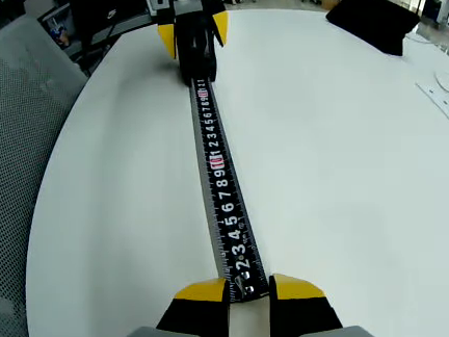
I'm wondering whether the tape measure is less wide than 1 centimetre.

no

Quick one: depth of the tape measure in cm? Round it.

Approximately 13 centimetres.

